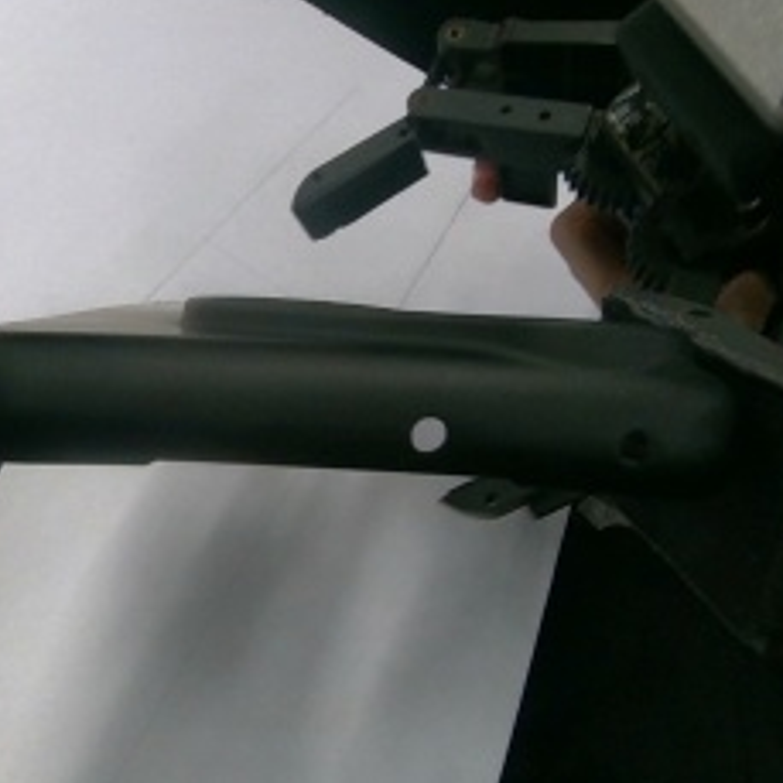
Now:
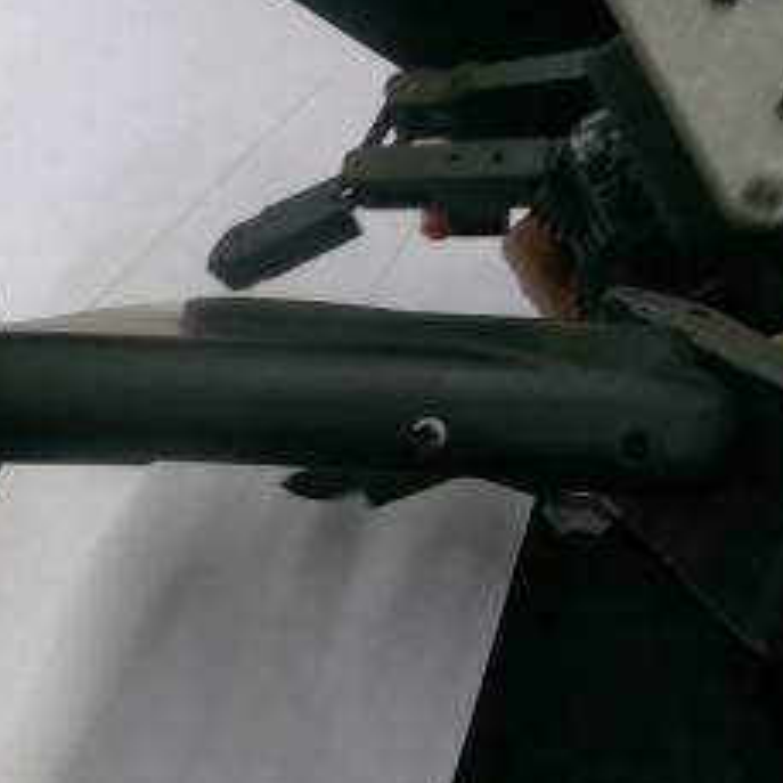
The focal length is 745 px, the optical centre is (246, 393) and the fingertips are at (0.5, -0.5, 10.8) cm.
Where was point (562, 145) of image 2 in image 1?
[600, 118]
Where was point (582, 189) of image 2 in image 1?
[625, 156]
